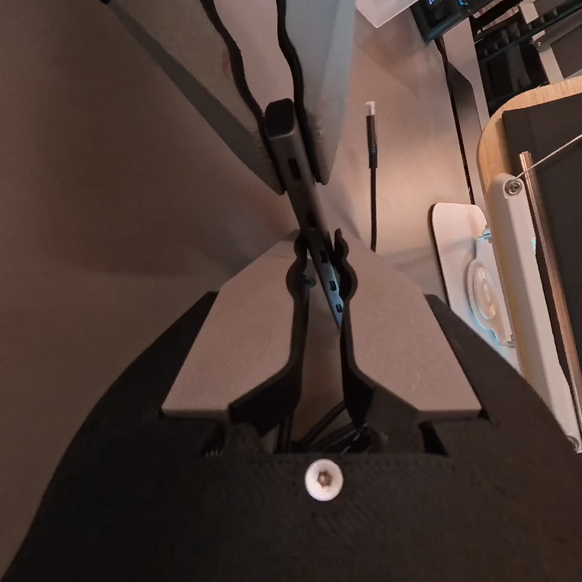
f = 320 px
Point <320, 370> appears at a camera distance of 203 millimeters.
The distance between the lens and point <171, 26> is 76 millimeters.
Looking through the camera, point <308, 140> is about 93 millimeters away.
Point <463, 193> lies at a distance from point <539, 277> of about 202 millimeters.
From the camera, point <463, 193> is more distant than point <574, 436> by 171 millimeters.
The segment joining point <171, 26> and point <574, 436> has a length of 318 millimeters.
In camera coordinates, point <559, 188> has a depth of 215 millimeters.
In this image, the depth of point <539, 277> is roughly 227 millimeters.
